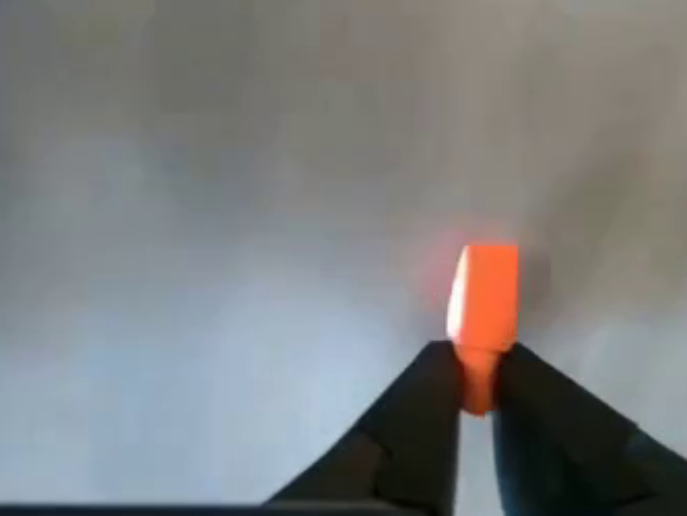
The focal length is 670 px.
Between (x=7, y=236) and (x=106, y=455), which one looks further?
(x=106, y=455)

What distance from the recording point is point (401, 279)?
0.106m

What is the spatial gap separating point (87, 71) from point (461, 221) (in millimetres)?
55

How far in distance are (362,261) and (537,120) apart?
3.4 cm

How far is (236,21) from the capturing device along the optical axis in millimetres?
88

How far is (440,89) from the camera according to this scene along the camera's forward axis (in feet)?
0.298

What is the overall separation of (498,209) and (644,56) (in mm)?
30

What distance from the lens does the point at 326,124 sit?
94 mm

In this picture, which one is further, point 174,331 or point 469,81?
point 174,331

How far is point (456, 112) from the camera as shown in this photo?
3.63 inches

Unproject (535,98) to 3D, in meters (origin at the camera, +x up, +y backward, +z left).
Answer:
(0.022, -0.091, -0.027)

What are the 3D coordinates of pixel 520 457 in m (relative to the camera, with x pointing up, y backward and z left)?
(-0.025, -0.081, -0.022)

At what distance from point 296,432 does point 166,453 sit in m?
0.024

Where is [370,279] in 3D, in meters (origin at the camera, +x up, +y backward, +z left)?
(-0.003, -0.106, -0.005)

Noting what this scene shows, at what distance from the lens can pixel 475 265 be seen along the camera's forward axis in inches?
3.95

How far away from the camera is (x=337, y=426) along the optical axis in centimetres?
12.1

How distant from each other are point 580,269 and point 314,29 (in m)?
0.055

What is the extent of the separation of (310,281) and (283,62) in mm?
34

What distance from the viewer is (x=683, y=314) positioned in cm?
10.7

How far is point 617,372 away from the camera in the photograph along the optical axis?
0.373 ft

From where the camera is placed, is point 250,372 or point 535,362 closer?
point 535,362
